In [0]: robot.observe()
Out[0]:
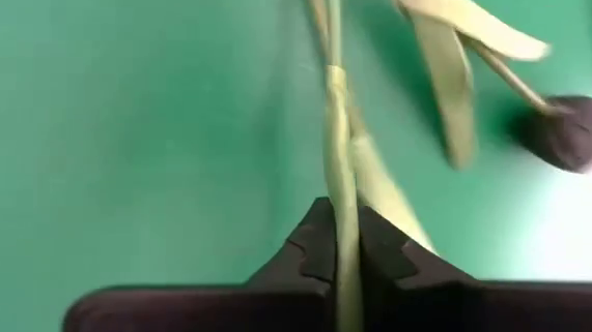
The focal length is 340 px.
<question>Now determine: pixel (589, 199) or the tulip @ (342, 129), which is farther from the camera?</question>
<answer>Pixel (589, 199)</answer>
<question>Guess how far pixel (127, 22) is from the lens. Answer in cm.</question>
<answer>11.7 centimeters</answer>
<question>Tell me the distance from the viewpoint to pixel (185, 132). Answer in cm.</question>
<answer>13.4 centimeters</answer>
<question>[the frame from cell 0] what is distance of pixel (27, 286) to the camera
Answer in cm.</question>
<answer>13.6 centimeters</answer>
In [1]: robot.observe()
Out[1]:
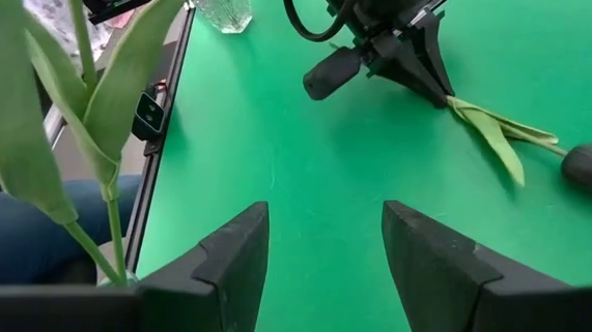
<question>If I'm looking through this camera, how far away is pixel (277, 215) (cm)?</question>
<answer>31.8 centimeters</answer>
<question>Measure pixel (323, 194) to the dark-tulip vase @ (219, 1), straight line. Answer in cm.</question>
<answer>34.0 centimeters</answer>
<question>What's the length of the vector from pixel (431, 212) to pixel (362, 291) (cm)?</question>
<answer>8.4 centimeters</answer>
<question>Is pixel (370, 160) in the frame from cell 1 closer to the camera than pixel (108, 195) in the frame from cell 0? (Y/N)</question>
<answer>N</answer>
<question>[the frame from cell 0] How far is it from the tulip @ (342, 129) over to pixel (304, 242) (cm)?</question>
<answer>4.2 centimeters</answer>
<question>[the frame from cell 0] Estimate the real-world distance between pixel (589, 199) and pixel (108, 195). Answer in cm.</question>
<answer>26.2 centimeters</answer>
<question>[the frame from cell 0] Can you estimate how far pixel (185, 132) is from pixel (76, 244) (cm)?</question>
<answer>6.4 centimeters</answer>
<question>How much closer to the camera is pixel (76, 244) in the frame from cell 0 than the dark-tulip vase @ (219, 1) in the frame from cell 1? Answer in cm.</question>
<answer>34.2 centimeters</answer>
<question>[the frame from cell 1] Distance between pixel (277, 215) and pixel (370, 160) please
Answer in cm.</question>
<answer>10.3 centimeters</answer>
